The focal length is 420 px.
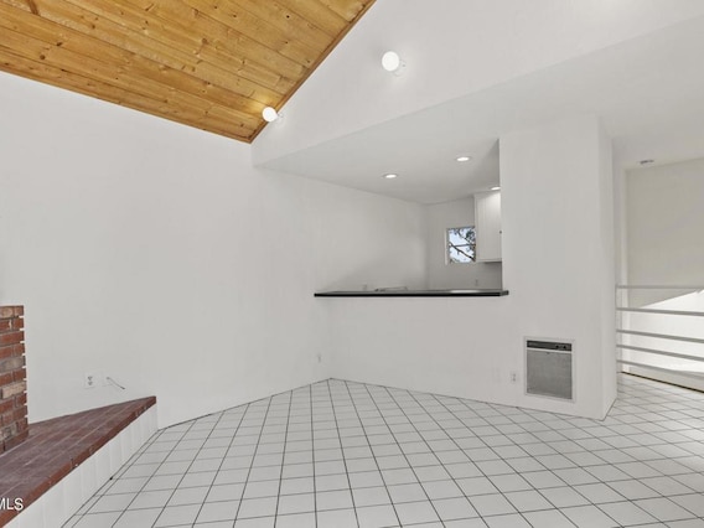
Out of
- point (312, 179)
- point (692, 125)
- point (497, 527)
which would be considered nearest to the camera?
point (497, 527)

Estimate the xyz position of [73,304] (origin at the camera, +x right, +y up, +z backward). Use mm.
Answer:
(-1919, -278, -2982)

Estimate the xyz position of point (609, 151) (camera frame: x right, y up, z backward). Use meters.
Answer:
(2.29, 1.00, -3.67)

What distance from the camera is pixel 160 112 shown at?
3487 mm

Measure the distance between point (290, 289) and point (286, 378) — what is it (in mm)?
943

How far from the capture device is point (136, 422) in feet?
9.84

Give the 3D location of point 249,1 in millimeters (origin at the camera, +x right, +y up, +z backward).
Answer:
(-689, 1775, -2876)

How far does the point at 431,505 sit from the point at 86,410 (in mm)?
2425

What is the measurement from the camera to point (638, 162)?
4642mm

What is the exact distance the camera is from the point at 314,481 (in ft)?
7.80

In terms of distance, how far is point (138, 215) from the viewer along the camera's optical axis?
3.36 metres

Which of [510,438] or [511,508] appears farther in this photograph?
[510,438]

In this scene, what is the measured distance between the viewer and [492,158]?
14.0 feet

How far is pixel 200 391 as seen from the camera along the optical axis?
372 cm

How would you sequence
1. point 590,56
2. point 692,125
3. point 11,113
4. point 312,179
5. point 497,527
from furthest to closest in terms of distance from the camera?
point 312,179 > point 692,125 > point 11,113 > point 590,56 > point 497,527

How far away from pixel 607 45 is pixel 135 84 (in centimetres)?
312

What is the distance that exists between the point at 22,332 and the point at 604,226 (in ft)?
13.3

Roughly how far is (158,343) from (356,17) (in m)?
3.05

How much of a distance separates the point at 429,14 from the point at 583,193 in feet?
5.81

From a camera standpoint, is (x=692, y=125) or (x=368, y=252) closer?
(x=692, y=125)

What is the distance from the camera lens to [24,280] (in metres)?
2.77

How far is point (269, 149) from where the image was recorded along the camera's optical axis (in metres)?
4.10

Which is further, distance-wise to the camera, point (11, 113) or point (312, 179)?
point (312, 179)
